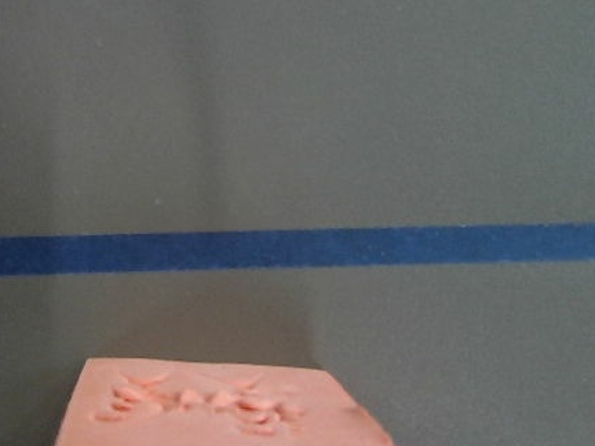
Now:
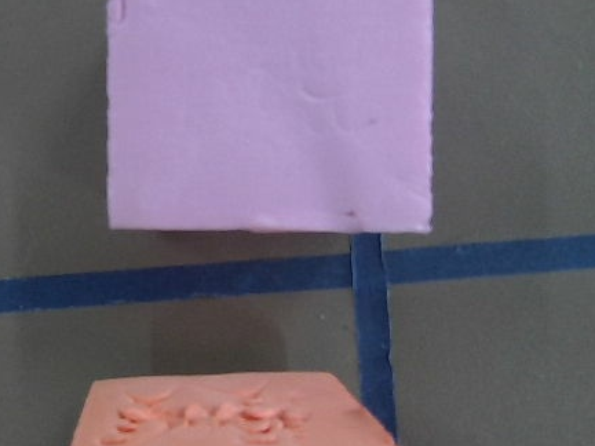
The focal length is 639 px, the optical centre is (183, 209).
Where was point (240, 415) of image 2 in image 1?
moved
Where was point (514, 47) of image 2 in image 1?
[25, 18]
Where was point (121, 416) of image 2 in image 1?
moved
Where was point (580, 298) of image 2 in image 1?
[89, 304]
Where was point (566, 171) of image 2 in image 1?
[79, 162]
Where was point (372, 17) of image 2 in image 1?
out of view
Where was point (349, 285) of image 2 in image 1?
out of view
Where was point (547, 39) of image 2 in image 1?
[63, 11]
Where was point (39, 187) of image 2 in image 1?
out of view
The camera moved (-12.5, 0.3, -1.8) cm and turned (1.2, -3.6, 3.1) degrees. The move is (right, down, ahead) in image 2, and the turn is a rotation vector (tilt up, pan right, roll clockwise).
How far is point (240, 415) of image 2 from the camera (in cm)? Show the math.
Same point in image 1: it moved, so can't triangulate
Depth by eye: about 13.0 cm
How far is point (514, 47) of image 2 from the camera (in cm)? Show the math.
Same point in image 1: (25, 18)
Lens distortion: small
With the camera's turn undone = (25, 18) rotated by (-1.2, 3.6, -3.1) degrees = (58, 43)
Shift in x = 58 - 514 = -456 px
Pixels from centre = 58 - 183 = -125 px
Depth = (focal length * move right - pixels from centre * move ahead) / shift = (639 * (-12.5) - (-125) * (-1.8)) / (-456) = (-7987.5 - 225) / (-456) = -8212.5 / (-456) = 18.0 cm
